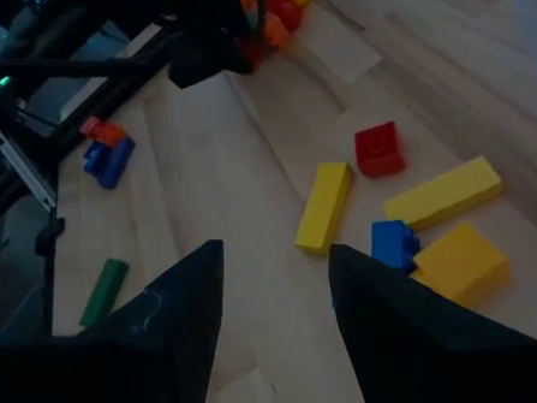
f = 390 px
Along the gripper's pointing direction, the chunky yellow block at (x=321, y=218) lies ahead of the fingertips by 17.8 centimetres.
The TCP must translate sideways to align with the small red block at (x=377, y=140), by 9.0 centimetres to the right.
For the fingertips to be even with the small red block at (x=377, y=140), the arm must advance 19.4 centimetres.
